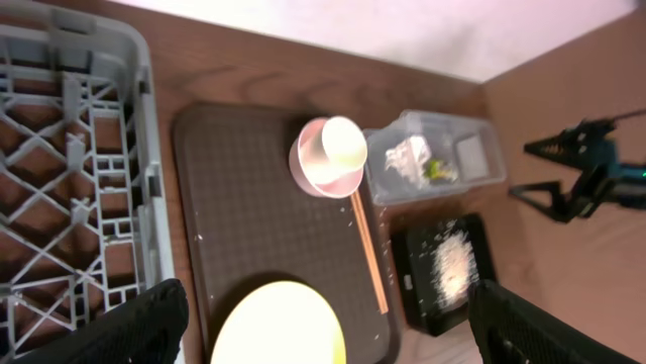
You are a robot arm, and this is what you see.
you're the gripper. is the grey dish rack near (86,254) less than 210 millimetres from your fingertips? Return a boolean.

False

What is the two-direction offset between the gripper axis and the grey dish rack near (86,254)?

231 millimetres left and 128 millimetres down

